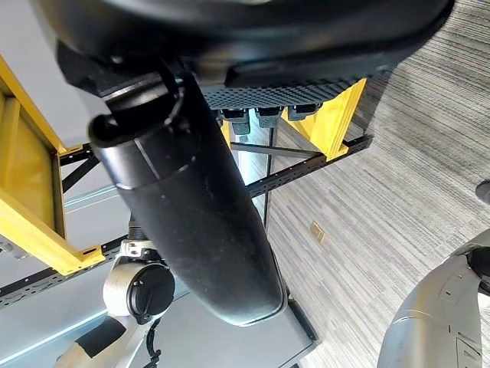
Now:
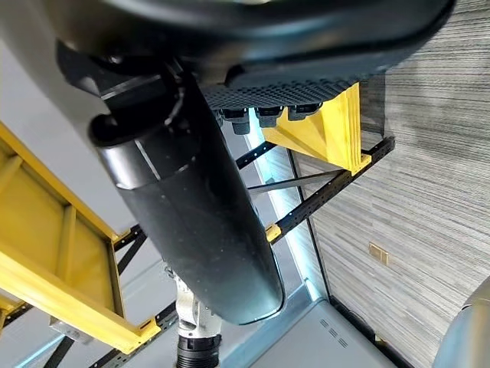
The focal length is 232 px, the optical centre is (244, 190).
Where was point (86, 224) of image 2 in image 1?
[30, 125]
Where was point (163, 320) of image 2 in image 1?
[110, 251]
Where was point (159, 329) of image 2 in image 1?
[104, 258]
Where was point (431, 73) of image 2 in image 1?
[431, 89]
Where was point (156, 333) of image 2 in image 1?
[100, 261]
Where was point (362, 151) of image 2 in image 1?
[343, 141]
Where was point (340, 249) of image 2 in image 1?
[286, 220]
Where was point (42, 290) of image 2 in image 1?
out of view
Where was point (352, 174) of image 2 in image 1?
[327, 160]
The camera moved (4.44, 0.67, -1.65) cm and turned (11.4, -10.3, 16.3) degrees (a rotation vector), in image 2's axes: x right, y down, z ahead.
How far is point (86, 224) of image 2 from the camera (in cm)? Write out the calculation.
Match in image 1: (30, 125)
Lens distortion: small
With the camera's turn undone = (30, 125) rotated by (-11.4, 10.3, -16.3) degrees = (96, 225)
Disparity in x = 96 - 86 = 10 px
Pixels from centre = 96 - 244 = -148 px
Depth = (focal length × move right - pixels from centre × move ahead) / disparity = (232 × 4.44 - (-148) × (-1.65)) / 10 = (1030.08 - 244.2) / 10 = 785.88 / 10 = 78.6 cm
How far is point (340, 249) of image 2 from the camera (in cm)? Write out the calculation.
Match in image 1: (286, 220)
Lens distortion: small
With the camera's turn undone = (286, 220) rotated by (-11.4, 10.3, -16.3) degrees = (348, 250)
Disparity in x = 348 - 340 = 8 px, too small to triangulate
Estimated depth ≈ 144.7 cm
